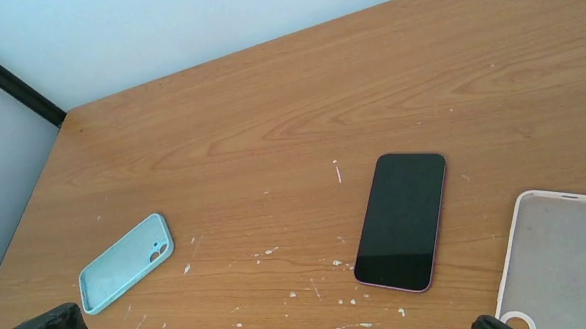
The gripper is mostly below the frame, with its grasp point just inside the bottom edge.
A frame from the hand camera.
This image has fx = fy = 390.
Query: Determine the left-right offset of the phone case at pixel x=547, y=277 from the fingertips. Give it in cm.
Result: Approximately 21.8 cm right.
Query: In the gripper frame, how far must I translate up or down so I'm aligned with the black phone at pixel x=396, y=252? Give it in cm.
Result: Move the gripper 14.7 cm down.
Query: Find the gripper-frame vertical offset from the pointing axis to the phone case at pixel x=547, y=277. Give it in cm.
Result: It's 13.2 cm down.
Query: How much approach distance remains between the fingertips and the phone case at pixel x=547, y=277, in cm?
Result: About 17.9 cm, forward only.
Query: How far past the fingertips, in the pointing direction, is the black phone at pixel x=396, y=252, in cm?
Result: 23.2 cm from the fingertips.
